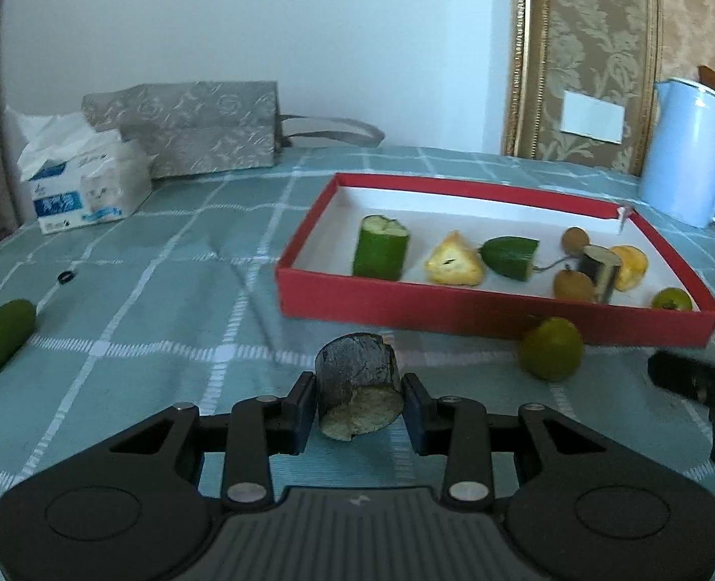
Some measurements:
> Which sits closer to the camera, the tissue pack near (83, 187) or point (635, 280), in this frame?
point (635, 280)
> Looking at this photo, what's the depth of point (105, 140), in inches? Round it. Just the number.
13
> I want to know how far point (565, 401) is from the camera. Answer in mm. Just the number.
172
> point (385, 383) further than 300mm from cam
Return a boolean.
False
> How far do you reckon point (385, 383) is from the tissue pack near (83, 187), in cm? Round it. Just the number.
39
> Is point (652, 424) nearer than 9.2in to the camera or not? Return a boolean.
True
